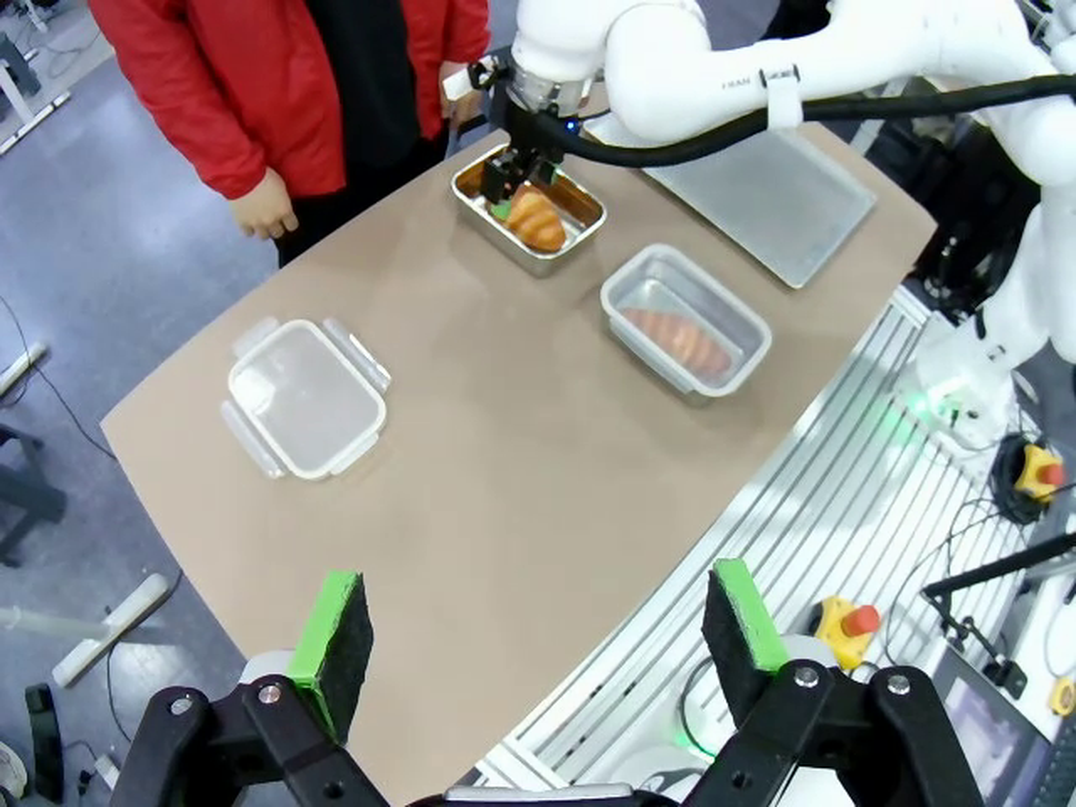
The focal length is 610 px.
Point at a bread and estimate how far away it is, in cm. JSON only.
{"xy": [693, 348], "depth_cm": 72.4}
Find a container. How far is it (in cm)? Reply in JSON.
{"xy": [659, 281], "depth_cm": 75.8}
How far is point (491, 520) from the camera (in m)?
0.635
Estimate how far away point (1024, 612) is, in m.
0.739
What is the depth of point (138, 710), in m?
1.256
